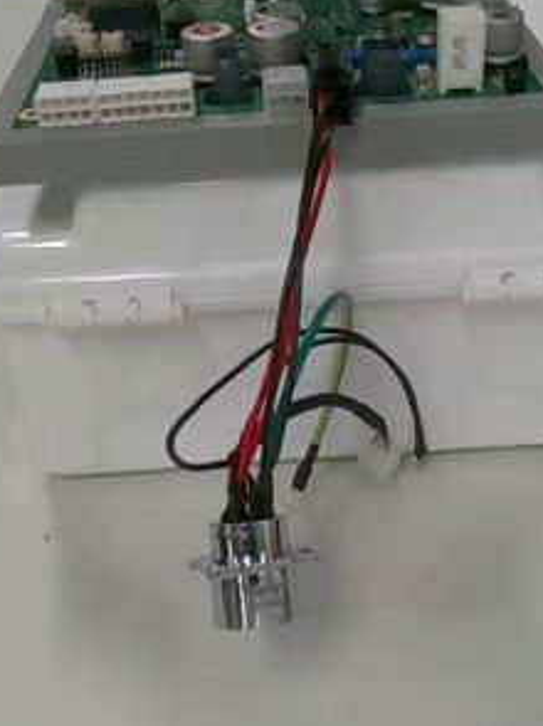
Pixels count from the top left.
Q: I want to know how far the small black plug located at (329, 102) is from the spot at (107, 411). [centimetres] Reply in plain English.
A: The distance from the small black plug located at (329, 102) to the spot at (107, 411) is 15.0 centimetres.
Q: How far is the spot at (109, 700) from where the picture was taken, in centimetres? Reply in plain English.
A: The spot at (109, 700) has a depth from the camera of 31.9 centimetres.
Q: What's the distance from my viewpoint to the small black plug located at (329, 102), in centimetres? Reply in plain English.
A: From the lens, the small black plug located at (329, 102) is about 31.0 centimetres away.
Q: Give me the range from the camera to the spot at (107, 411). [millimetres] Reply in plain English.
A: In camera coordinates, the spot at (107, 411) has a depth of 384 millimetres.
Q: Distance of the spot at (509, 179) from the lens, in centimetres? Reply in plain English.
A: In camera coordinates, the spot at (509, 179) has a depth of 33.2 centimetres.
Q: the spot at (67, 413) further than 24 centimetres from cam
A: Yes
